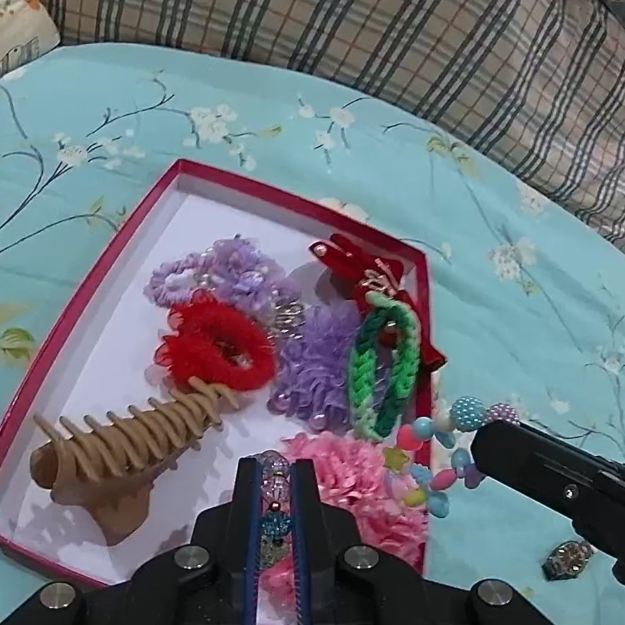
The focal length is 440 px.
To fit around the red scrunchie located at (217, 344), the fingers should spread 5.9cm.
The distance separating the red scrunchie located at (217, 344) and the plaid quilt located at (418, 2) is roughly 41.6cm.
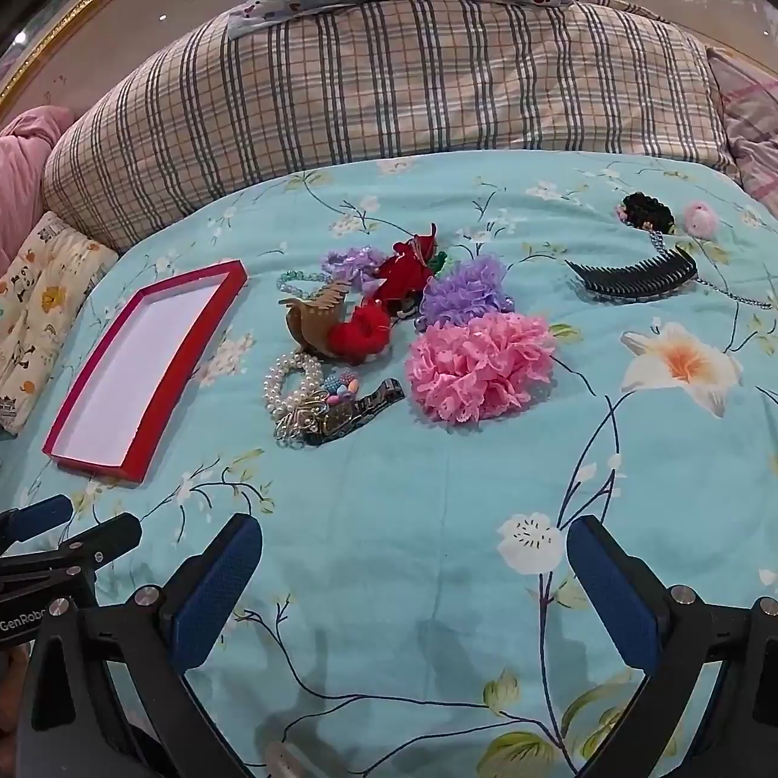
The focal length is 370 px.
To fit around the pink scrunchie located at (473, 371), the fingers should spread 8.6cm.
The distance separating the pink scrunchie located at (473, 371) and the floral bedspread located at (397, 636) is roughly 14.2cm.
